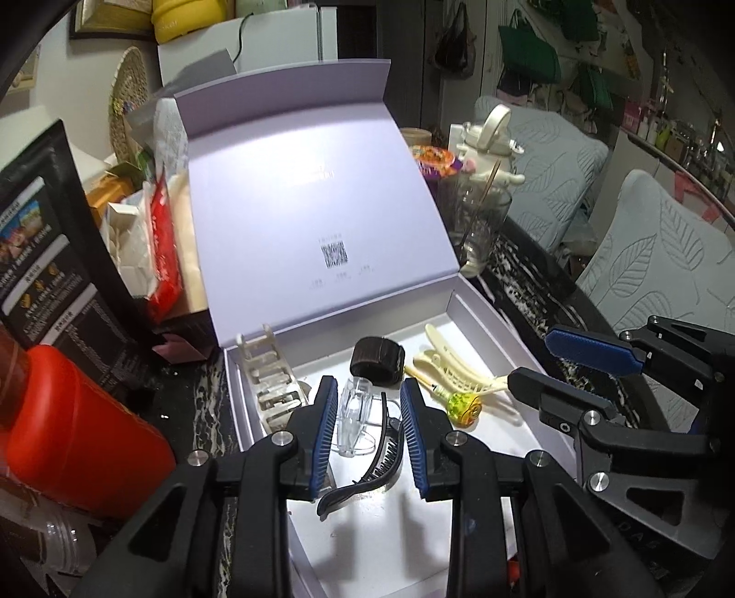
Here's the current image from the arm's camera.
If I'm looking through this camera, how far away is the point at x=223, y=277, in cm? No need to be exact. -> Roughly 21 cm.
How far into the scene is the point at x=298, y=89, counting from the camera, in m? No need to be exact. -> Roughly 0.22 m.
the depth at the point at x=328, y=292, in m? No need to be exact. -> Its depth is about 0.22 m.
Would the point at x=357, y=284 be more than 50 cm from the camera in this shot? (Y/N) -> N
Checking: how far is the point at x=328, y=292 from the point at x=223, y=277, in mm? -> It's about 88 mm.
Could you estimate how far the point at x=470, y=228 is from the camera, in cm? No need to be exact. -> Approximately 30 cm.
